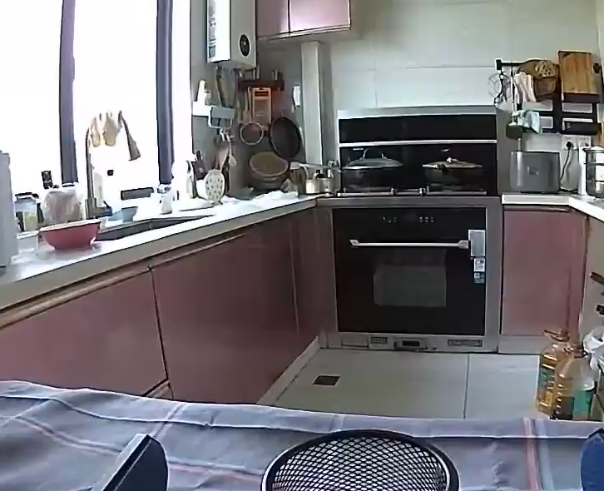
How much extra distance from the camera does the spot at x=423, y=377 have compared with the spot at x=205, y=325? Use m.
About 0.66 m further away.
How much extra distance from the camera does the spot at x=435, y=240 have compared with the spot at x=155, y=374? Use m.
About 1.14 m further away.
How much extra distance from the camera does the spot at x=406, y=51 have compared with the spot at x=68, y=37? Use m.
About 1.03 m further away.
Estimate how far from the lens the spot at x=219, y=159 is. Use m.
Somewhere near 2.64 m.
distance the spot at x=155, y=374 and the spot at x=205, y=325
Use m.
0.31 m
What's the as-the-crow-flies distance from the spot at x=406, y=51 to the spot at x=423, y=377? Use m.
That's roughly 1.87 m.
